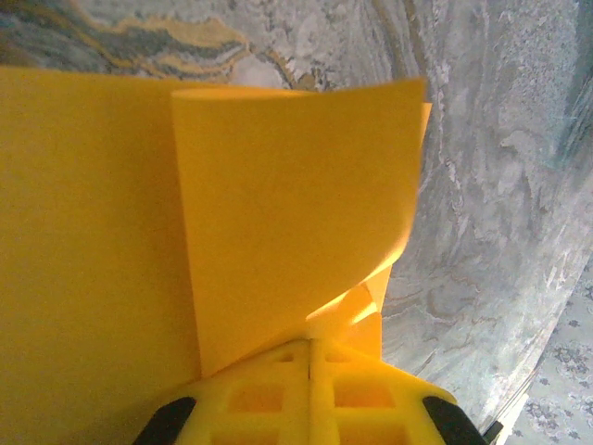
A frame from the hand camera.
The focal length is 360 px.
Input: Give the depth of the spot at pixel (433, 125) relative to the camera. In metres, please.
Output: 0.095 metres
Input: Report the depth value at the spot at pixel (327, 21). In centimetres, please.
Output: 6.1 centimetres
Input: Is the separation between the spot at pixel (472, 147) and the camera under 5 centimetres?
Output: No
